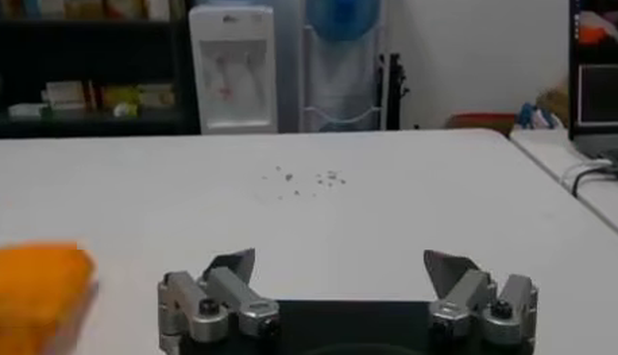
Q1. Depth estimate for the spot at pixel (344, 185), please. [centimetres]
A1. Somewhere near 54.3 cm.

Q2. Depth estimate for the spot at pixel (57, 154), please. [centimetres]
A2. Somewhere near 63.2 cm.

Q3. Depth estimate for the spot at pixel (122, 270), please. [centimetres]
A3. Somewhere near 40.4 cm.

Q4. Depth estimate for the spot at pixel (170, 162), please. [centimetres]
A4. Somewhere near 60.5 cm.

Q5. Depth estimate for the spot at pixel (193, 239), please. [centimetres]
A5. Somewhere near 44.5 cm.

